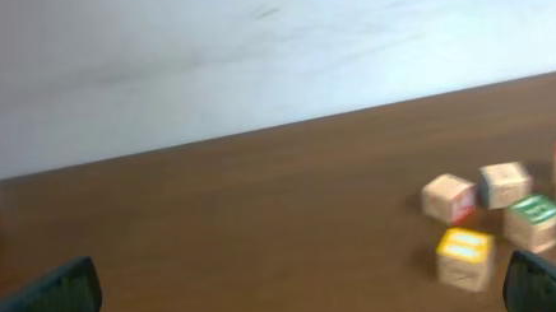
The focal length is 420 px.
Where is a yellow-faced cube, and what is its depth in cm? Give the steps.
Pixel: (466, 245)
Edge pixels: (458, 286), (471, 230)
Size in pixels = sqrt((471 - 458)^2 + (286 - 230)^2) = 57 px
Real size ≈ 4.3 cm
Depth = focal length * real size / size in pixels = 420 * 4.3 / 57 = 31.7 cm
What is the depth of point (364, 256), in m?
0.359
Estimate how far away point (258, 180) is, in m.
0.511
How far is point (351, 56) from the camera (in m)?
0.614
